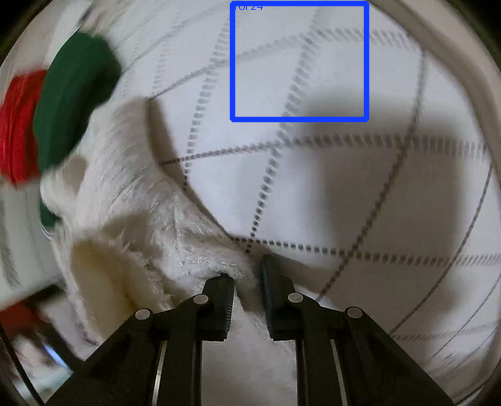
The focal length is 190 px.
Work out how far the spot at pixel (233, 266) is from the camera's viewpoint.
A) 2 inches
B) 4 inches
B
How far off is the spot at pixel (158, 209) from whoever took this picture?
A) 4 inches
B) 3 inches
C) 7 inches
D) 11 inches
A
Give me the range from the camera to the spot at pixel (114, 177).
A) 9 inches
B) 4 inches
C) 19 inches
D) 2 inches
B
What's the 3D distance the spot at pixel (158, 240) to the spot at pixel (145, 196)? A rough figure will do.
1 inch
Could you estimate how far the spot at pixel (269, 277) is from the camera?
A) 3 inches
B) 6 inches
A
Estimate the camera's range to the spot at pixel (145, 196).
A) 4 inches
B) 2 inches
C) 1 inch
A
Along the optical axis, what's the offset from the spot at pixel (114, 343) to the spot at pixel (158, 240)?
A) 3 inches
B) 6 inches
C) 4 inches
A
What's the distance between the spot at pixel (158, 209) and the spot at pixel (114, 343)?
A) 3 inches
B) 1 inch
A
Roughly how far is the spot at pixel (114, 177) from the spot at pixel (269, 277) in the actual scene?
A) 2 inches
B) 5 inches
B
